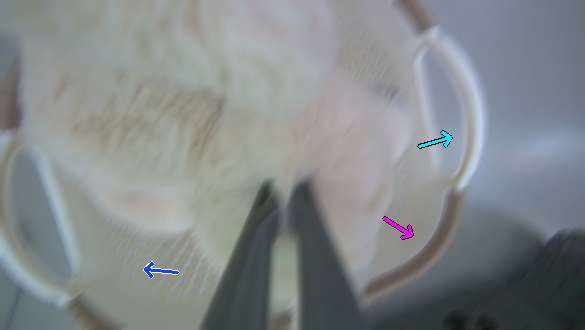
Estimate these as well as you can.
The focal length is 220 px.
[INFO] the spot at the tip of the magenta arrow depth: 18.7 centimetres.
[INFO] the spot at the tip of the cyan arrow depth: 32.3 centimetres.
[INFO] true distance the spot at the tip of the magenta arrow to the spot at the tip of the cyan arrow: 21.2 centimetres.
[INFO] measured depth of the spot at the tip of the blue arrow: 19.9 centimetres.
